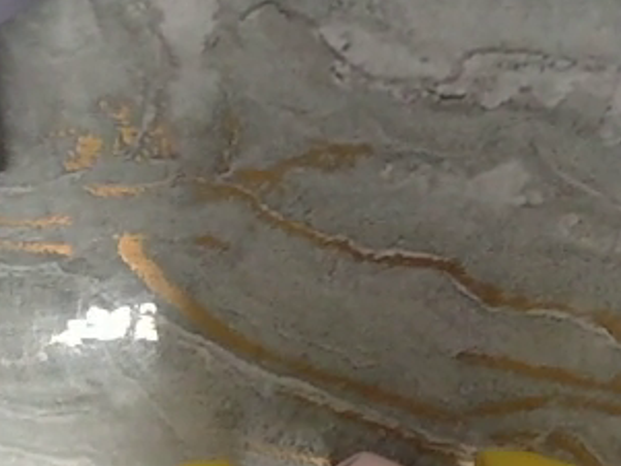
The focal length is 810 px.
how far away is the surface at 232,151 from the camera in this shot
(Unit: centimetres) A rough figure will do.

8cm from the camera.

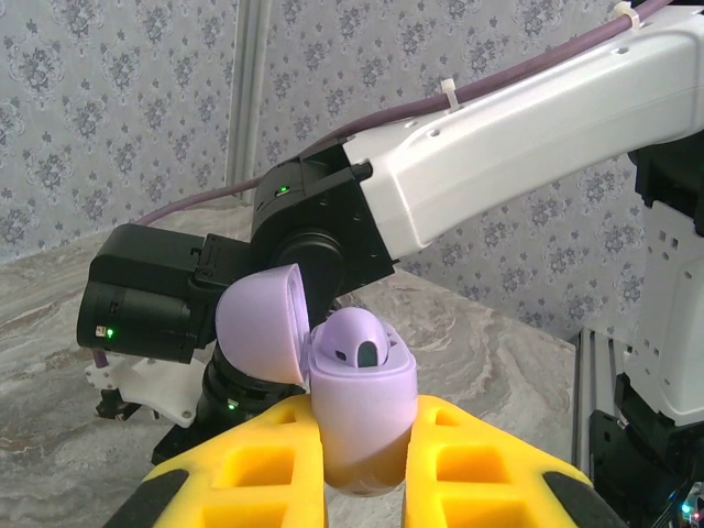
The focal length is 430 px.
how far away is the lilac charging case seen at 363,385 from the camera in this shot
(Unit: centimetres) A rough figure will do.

7cm from the camera.

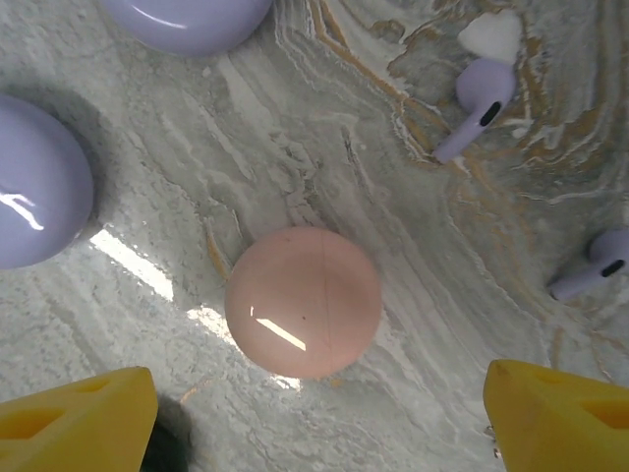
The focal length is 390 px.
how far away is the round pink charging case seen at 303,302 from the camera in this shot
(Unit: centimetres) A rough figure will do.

11cm from the camera.

